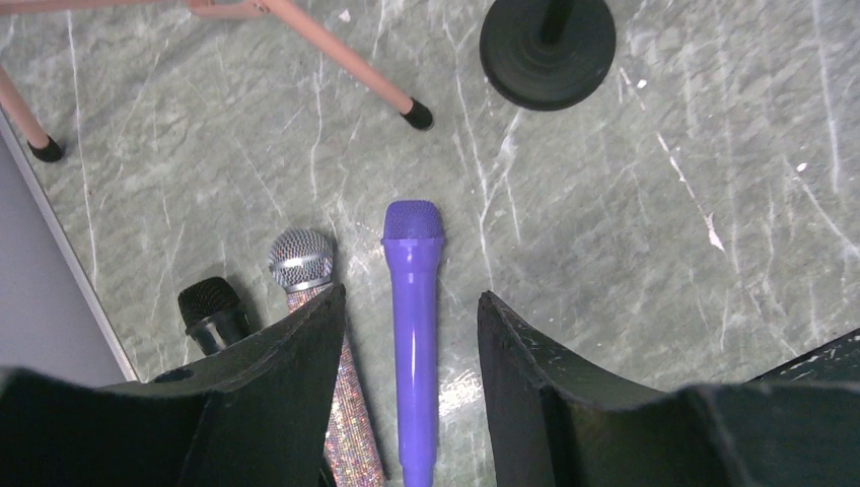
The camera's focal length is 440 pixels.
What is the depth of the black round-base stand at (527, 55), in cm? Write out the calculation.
Real size: about 10.8 cm
Opposite edges: (480, 55), (613, 55)
Size in the image = 613 - 480 = 133 px
Depth = focal length * real size / size in the image = 440 * 10.8 / 133 = 35.7 cm
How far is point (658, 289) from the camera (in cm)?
35.9
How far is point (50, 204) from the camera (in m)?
0.41
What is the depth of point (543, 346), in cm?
9.5
